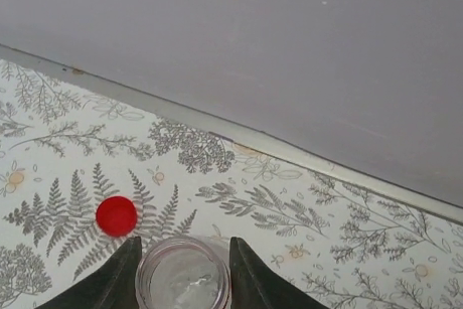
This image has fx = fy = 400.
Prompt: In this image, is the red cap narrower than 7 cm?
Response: Yes.

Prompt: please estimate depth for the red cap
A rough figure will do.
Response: 31 cm.

